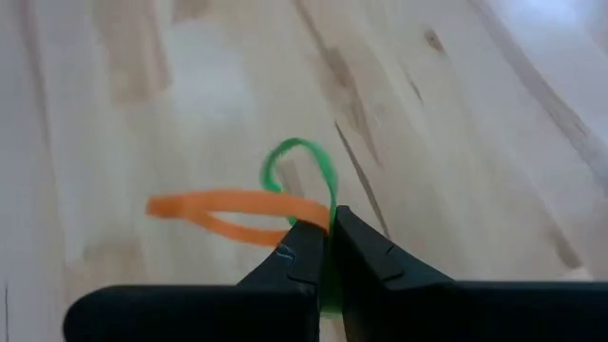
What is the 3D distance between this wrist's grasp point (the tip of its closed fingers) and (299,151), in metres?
0.085

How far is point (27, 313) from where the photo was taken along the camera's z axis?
0.548 ft

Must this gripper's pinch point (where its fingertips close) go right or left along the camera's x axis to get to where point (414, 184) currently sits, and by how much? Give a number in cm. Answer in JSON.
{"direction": "right", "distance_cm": 5.4}

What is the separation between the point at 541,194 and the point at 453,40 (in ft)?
0.364

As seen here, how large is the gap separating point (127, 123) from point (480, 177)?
0.722ft

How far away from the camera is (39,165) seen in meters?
0.194

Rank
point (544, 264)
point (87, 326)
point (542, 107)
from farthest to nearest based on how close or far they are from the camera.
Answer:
1. point (542, 107)
2. point (544, 264)
3. point (87, 326)

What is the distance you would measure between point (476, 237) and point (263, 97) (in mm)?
150

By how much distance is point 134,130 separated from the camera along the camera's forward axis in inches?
7.80

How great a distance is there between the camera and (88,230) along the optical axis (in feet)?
0.589

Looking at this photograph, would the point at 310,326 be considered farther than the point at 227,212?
No

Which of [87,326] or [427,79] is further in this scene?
[427,79]

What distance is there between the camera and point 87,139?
19.8cm

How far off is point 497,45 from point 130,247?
10.30 inches

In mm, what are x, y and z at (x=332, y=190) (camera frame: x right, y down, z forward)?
(17, 12, 179)

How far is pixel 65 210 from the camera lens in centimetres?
18.4

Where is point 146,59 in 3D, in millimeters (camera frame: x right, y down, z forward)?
(-109, -77, 215)

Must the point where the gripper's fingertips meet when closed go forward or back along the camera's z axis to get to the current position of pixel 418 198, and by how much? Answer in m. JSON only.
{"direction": "forward", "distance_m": 0.066}

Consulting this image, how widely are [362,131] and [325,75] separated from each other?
0.152 feet

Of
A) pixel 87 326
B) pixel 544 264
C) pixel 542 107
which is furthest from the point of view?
pixel 542 107

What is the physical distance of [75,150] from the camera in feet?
0.642

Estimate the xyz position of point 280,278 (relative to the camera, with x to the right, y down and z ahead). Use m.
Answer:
(-0.004, 0.021, 0.059)

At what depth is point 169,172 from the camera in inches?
7.39

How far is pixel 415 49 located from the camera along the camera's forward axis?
8.06 inches

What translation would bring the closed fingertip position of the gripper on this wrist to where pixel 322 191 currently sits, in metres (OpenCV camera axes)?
(0.001, -0.006, 0.070)

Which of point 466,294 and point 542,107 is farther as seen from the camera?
point 542,107

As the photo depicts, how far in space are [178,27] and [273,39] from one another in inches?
2.81
